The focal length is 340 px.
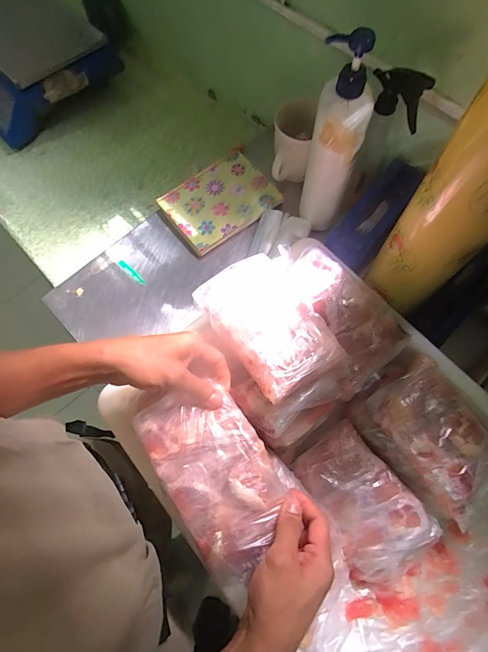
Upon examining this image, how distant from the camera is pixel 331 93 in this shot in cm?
45.4

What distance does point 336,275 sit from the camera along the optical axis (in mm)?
474

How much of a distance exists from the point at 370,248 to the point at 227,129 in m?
0.475

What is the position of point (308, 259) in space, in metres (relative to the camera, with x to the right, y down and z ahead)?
(0.092, -0.094, 0.489)

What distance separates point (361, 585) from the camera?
441 millimetres

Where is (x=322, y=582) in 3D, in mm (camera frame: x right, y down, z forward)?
(71, 232, 311)

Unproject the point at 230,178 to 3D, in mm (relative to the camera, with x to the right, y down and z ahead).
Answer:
(-27, -290, 676)

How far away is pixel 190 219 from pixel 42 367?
39.6 cm

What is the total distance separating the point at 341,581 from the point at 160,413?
29.8cm

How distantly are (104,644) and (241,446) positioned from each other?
194 mm

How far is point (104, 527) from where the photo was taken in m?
0.336

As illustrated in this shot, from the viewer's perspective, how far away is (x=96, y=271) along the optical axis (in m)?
0.629

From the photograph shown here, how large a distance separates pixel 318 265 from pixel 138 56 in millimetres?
793

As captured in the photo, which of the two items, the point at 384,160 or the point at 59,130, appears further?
the point at 59,130

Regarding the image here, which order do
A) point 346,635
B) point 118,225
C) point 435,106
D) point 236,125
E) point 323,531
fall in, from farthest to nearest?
point 236,125 → point 118,225 → point 435,106 → point 346,635 → point 323,531

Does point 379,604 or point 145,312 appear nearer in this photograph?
point 379,604

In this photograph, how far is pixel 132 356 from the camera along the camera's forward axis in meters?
0.355

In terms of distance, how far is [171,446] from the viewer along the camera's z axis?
1.238 feet

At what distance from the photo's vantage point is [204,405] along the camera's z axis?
1.281 ft

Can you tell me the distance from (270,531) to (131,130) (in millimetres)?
865

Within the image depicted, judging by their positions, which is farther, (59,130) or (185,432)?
(59,130)

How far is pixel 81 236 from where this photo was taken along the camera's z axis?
707 mm

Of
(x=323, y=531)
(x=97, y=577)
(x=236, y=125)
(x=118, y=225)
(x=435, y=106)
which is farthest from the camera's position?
(x=236, y=125)
